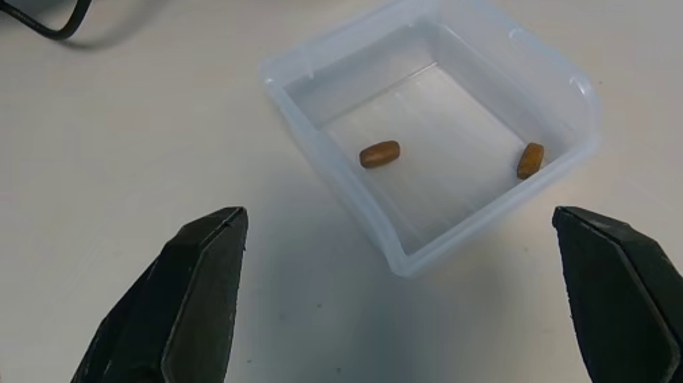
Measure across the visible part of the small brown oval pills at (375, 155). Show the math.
Physical span ≈ 1.8 cm
Endpoints: (361, 160), (399, 148)
Span in pixels = √((399 − 361)² + (160 − 148)²) = 40 px
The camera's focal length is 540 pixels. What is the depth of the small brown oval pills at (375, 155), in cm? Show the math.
Distance from the camera = focal length × physical span / span in pixels = 540 × 1.8 / 40 = 24.3 cm
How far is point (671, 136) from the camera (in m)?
0.234
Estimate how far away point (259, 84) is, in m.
0.284
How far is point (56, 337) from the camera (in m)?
0.209
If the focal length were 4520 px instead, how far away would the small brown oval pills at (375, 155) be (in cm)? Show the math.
Distance from the camera = focal length × physical span / span in pixels = 4520 × 1.8 / 40 = 203.4 cm
